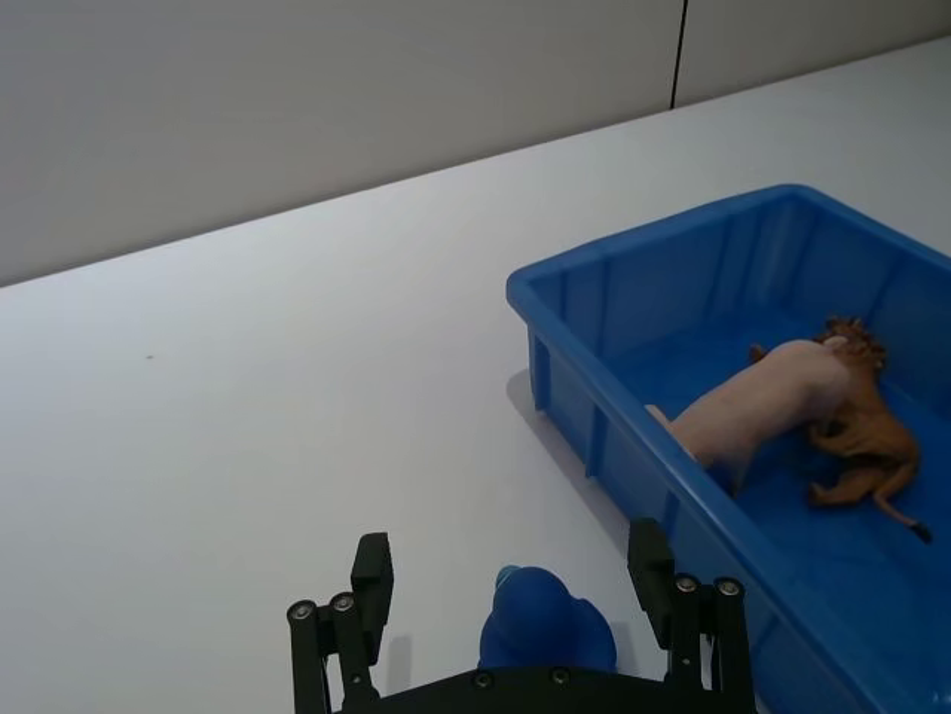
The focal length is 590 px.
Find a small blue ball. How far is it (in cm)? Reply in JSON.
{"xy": [543, 632], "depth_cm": 17.4}
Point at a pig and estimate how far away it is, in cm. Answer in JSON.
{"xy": [764, 402], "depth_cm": 21.8}
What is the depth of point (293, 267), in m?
0.404
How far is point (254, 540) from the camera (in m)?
0.252
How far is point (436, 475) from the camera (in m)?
0.272
